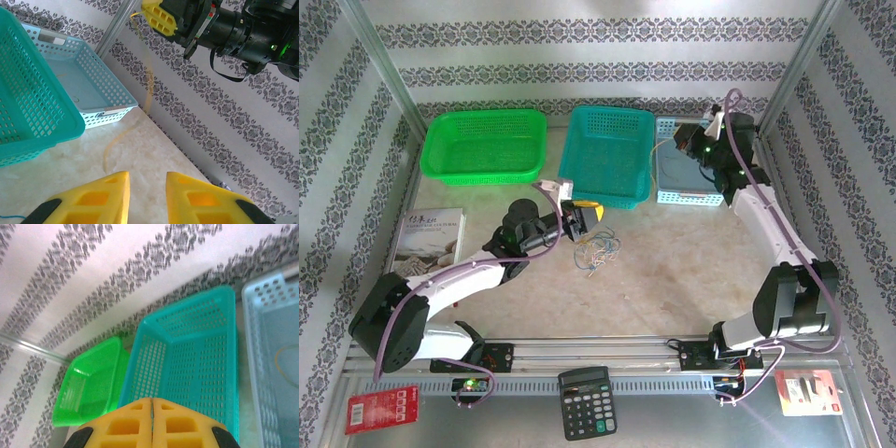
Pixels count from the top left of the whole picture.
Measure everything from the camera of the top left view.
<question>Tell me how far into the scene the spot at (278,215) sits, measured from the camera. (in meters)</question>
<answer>0.618</answer>
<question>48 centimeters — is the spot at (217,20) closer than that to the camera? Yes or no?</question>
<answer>yes</answer>
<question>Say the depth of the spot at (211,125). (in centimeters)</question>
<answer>66.8</answer>
